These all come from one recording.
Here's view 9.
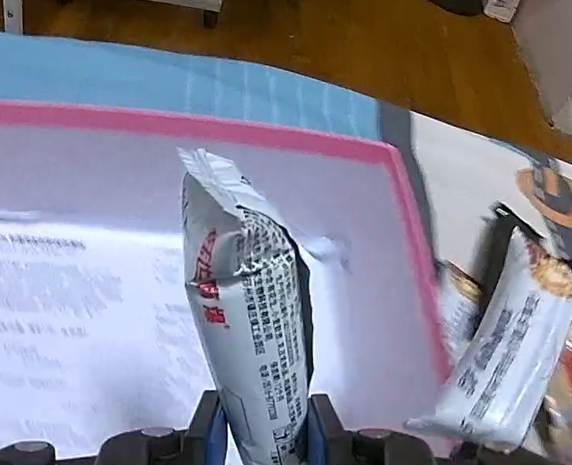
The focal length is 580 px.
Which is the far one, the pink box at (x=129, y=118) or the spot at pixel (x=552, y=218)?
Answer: the spot at pixel (x=552, y=218)
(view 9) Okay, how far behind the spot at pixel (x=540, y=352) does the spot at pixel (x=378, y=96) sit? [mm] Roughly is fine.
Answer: ~1077 millimeters
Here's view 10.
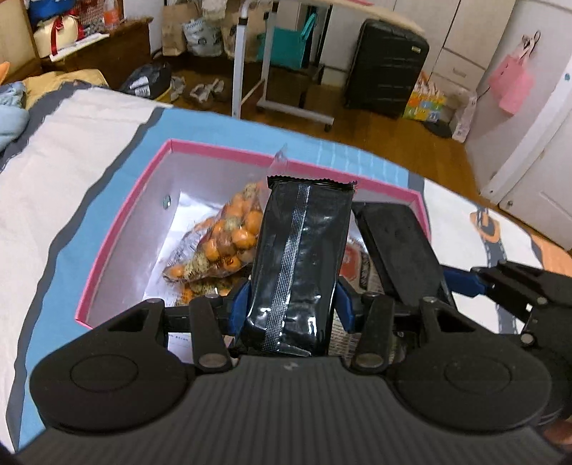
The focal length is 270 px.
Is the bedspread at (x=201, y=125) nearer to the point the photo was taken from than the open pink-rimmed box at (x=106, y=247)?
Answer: no
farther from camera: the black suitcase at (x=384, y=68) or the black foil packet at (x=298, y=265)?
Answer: the black suitcase
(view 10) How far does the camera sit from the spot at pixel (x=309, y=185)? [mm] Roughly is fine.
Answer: ~166 millimeters
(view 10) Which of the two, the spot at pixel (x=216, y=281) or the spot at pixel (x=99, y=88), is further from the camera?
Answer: the spot at pixel (x=99, y=88)
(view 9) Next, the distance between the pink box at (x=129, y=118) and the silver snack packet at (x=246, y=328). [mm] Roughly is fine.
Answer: ~201 millimeters
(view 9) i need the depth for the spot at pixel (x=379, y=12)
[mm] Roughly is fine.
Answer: ~1478 millimeters
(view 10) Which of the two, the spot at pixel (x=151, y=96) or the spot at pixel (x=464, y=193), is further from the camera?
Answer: the spot at pixel (x=464, y=193)
